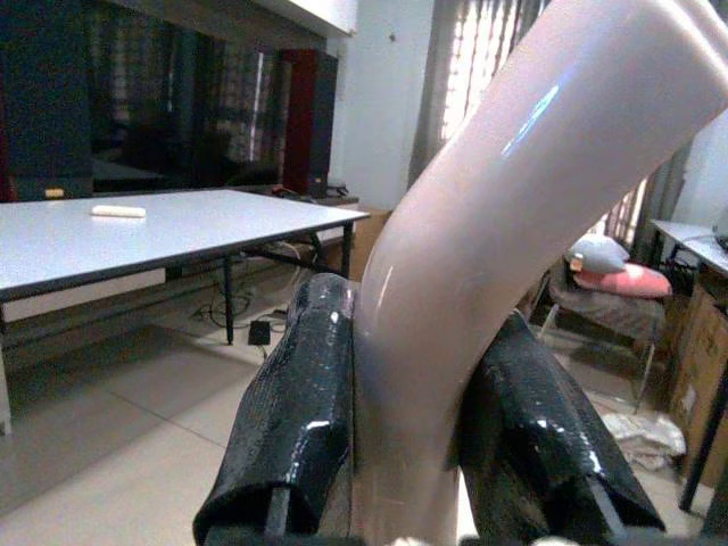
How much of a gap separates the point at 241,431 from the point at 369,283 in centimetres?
2.8

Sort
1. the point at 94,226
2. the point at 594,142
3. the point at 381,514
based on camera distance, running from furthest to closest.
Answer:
the point at 94,226 → the point at 381,514 → the point at 594,142

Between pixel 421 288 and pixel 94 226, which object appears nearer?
pixel 421 288

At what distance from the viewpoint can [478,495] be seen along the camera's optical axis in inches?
2.66

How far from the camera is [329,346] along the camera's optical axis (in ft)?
0.221

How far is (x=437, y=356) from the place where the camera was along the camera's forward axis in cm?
6.6

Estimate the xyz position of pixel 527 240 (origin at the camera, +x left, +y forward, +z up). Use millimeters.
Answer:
(-22, 61, 4)

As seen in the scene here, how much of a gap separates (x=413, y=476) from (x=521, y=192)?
0.155ft

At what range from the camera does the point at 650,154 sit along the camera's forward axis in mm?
61

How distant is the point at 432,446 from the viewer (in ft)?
0.237

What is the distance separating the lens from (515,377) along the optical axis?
63 millimetres

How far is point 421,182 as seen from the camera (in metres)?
0.070

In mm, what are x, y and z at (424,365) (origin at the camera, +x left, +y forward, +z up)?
(-9, 67, -14)

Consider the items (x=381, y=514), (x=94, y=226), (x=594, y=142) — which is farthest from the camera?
(x=94, y=226)

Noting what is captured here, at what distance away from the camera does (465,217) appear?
0.061 metres

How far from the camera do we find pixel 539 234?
0.061m

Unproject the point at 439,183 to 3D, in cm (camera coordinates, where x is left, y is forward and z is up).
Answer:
(-1.1, 6.5, 1.2)

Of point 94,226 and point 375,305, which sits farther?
point 94,226

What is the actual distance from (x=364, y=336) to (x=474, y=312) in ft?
0.056

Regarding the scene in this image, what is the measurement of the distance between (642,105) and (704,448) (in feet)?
4.512

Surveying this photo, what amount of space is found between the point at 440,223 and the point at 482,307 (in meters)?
0.013

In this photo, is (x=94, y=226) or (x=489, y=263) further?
(x=94, y=226)

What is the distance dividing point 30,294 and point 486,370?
77.9 centimetres
